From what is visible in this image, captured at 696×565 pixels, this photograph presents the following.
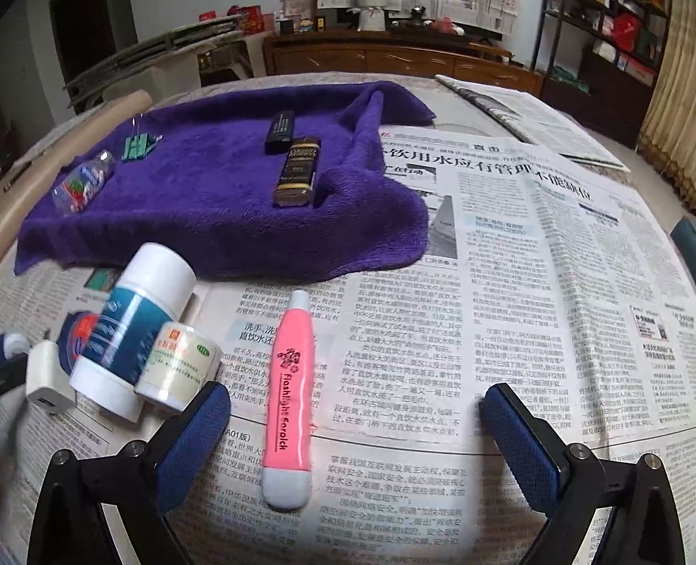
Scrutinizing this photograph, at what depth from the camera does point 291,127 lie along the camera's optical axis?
0.236m

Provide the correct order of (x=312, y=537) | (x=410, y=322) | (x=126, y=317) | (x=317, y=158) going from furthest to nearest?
(x=317, y=158) > (x=410, y=322) > (x=126, y=317) > (x=312, y=537)

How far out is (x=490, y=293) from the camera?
14.0cm

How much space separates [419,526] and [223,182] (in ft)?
0.761

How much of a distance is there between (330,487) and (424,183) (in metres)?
0.188

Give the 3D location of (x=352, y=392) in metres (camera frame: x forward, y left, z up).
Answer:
(0.113, -0.002, -0.043)

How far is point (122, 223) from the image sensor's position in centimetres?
13.4

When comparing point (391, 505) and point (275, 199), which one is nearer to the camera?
point (391, 505)

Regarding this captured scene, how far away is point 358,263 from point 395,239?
0.072 feet

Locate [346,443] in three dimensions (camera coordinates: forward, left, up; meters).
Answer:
(0.101, 0.001, -0.059)

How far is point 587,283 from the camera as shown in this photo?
14.1 centimetres

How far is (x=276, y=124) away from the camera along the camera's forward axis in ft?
0.784

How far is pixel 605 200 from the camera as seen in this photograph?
20.2cm

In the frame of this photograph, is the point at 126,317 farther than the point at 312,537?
Yes

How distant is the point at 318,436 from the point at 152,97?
1680mm

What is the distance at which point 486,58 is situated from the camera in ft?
4.632

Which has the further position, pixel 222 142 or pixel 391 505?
pixel 222 142

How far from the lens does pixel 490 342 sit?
0.124m

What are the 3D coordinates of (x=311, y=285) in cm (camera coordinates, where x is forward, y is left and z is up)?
(14.6, 1.7, -0.1)

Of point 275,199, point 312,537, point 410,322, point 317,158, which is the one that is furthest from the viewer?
point 317,158

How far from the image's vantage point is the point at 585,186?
0.692 ft

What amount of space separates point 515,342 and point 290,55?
2.171m

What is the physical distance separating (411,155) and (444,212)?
0.246 feet
